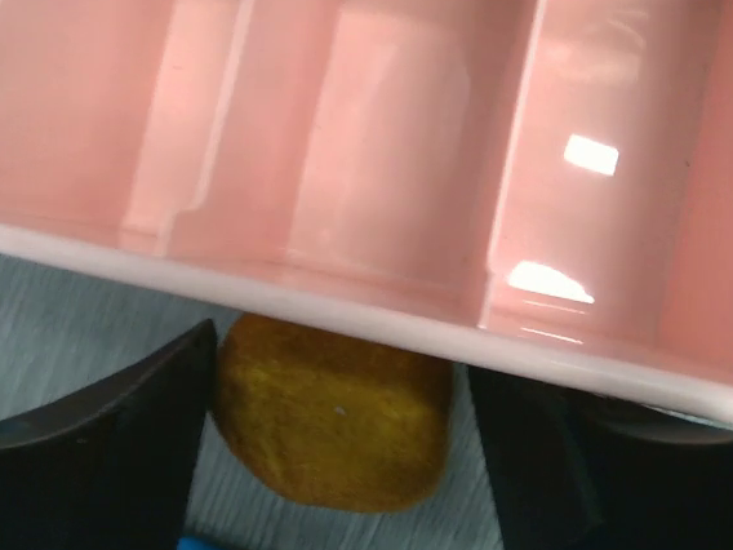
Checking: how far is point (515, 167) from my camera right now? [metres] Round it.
0.16 metres

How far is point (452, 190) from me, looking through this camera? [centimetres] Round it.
16 centimetres

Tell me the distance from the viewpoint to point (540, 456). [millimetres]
96 millimetres

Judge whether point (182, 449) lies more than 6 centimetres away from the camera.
Yes

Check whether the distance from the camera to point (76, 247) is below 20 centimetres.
Yes

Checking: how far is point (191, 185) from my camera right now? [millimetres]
169 millimetres

